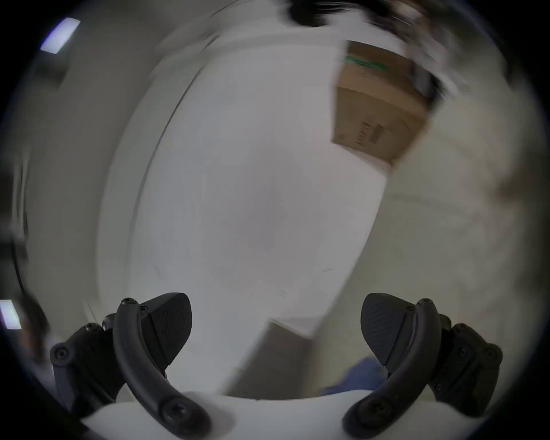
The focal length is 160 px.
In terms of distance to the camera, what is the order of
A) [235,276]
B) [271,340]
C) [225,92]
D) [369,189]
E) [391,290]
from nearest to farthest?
[391,290] < [271,340] < [369,189] < [235,276] < [225,92]

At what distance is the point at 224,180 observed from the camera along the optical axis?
4.481 ft

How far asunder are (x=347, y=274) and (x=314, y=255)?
0.28 metres

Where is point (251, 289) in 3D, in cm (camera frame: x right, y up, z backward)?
(-19.8, -56.6, -125.0)

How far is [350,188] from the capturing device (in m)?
1.11

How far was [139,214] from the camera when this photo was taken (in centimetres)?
168.0

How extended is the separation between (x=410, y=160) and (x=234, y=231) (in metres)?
1.32

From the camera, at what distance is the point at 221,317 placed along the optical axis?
1.30 meters

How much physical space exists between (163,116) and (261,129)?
1531 millimetres

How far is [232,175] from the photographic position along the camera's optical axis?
134.8cm

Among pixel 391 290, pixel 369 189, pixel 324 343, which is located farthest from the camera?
pixel 369 189

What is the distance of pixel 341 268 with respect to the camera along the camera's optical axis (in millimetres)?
1091

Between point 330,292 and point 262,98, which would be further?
point 262,98

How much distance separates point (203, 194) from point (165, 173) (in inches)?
28.09

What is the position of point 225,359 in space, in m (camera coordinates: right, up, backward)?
(-0.533, -1.495, -1.273)

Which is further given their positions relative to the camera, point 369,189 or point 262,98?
point 262,98

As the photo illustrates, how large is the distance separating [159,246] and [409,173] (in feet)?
7.44

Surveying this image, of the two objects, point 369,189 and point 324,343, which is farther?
point 369,189

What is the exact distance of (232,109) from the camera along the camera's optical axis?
1.41 meters

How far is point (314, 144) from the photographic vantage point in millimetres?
1189

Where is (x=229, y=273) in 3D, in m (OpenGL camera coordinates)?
(-0.393, -0.446, -1.303)

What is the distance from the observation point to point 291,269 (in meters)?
1.18

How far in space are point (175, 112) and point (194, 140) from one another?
2.700ft
